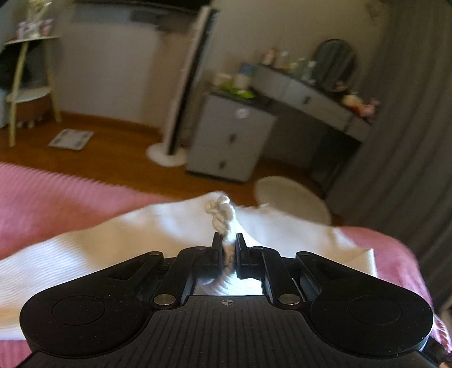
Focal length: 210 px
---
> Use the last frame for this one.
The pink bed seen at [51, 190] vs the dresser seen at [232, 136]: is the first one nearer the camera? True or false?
true
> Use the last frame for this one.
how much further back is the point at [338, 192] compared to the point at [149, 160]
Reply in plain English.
210 mm, approximately.
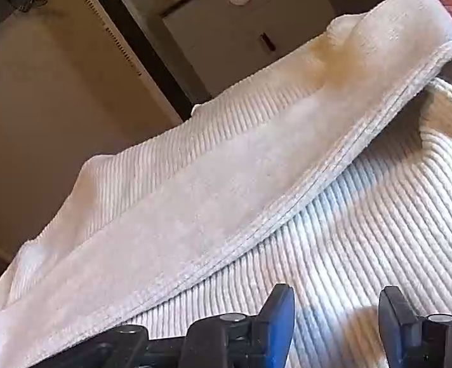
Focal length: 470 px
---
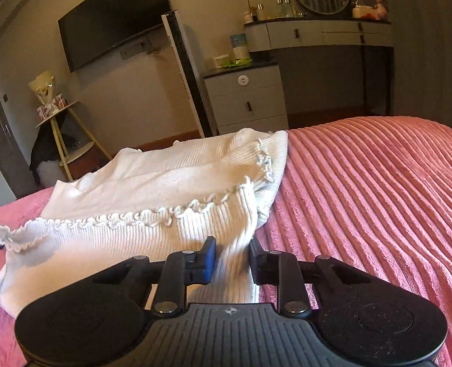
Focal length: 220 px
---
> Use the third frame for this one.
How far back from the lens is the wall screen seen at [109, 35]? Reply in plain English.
1193 mm from the camera.
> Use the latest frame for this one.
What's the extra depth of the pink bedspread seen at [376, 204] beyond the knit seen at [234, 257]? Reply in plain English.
About 29 mm.
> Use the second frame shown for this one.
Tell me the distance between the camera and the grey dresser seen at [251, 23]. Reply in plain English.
1146 mm, roughly.
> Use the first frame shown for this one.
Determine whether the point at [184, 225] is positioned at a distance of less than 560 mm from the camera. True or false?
true
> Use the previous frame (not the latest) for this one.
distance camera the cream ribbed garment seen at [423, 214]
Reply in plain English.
163 mm.
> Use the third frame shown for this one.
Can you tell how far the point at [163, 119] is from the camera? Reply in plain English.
About 1682 mm from the camera.
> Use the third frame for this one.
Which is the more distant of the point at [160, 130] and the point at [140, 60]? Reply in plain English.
The point at [160, 130], I'd say.
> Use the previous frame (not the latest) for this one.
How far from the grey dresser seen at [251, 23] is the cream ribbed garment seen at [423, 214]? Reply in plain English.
Roughly 1066 mm.
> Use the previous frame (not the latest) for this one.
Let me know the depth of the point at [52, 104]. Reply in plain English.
Estimated at 1663 mm.
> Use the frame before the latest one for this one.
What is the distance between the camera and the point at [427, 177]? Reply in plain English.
It's roughly 174 mm from the lens.
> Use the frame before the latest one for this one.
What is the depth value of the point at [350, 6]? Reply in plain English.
The camera is 1547 mm from the point at [350, 6].
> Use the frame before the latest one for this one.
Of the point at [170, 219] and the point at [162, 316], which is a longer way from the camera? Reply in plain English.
The point at [170, 219] is more distant.
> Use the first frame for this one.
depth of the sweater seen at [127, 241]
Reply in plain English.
About 234 mm.
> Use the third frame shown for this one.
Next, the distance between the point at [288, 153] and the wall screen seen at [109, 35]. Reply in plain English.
1696 mm or so.
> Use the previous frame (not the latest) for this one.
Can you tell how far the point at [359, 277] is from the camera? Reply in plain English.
The point at [359, 277] sits about 162 mm away.
